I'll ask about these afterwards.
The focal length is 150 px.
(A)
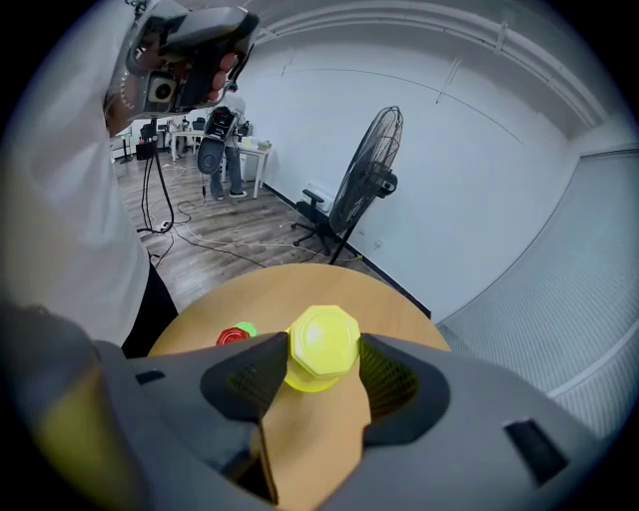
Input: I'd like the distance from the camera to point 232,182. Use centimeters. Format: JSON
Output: {"answer_cm": 195.5}
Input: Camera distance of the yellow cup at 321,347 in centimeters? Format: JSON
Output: {"answer_cm": 7.8}
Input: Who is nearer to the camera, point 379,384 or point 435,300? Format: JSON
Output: {"answer": "point 379,384"}
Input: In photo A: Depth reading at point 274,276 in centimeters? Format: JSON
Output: {"answer_cm": 44.9}
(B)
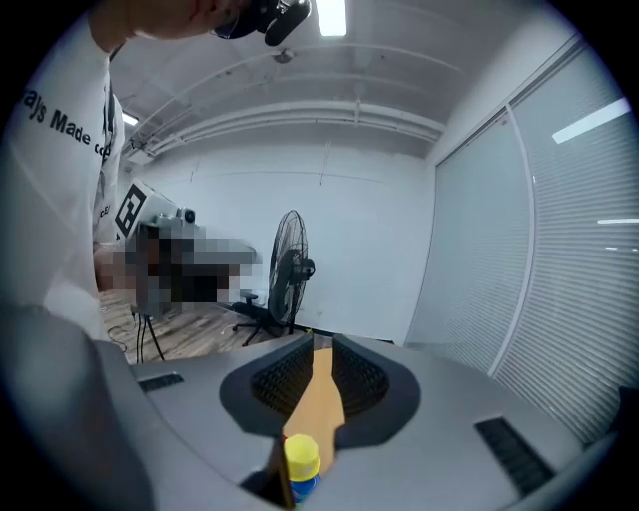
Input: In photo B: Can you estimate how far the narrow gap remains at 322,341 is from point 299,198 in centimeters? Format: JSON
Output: {"answer_cm": 193.3}
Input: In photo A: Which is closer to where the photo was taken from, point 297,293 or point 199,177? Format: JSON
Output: {"answer": "point 297,293"}
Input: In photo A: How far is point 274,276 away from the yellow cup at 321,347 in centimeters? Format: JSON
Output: {"answer_cm": 39.9}
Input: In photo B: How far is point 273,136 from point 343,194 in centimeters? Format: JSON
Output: {"answer_cm": 144.0}
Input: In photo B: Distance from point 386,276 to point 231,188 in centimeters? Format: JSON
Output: {"answer_cm": 255.2}
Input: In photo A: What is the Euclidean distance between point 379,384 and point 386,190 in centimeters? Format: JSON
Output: {"answer_cm": 89.8}
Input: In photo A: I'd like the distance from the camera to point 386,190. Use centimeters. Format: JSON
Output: {"answer_cm": 76.2}
